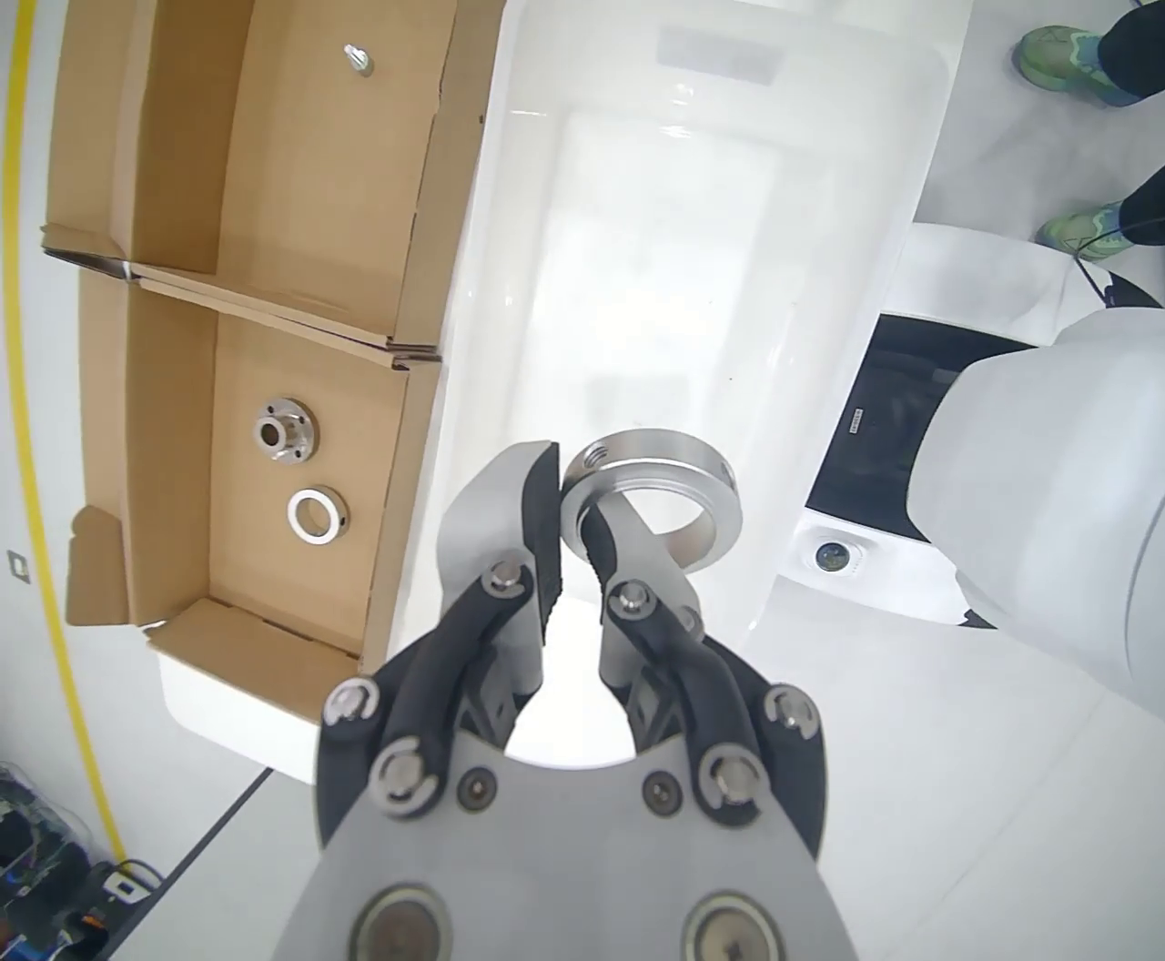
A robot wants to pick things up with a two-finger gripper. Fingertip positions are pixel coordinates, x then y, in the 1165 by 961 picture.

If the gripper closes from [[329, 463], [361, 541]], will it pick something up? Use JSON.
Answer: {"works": false, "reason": "slips"}

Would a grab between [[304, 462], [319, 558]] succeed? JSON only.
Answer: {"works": true}

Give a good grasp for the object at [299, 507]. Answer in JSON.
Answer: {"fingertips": [[302, 476], [342, 550]]}

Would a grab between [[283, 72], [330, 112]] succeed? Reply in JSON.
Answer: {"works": false, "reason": "misses"}

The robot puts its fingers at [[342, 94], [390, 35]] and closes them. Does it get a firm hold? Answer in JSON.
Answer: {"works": true}

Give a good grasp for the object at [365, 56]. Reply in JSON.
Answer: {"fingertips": [[349, 85], [380, 42]]}

